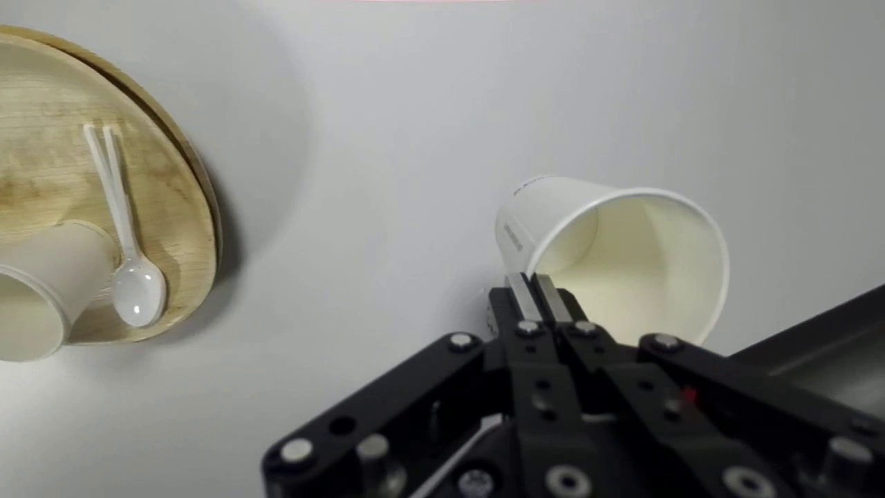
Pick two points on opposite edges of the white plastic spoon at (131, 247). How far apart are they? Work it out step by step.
Actual size ~ 16.6 cm
Opposite edges: (112, 131), (144, 326)
Size in pixels = sqrt((144 - 112)**2 + (326 - 131)**2) = 198 px
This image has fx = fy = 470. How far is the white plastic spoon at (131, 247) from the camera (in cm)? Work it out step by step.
Distance from the camera = focal length * actual size / size in pixels = 470 * 16.6 / 198 = 39.4 cm
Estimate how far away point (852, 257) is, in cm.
50.3
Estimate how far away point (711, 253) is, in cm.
18.3
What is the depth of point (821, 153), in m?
0.451
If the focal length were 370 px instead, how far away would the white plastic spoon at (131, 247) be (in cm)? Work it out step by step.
Distance from the camera = focal length * actual size / size in pixels = 370 * 16.6 / 198 = 31.0 cm
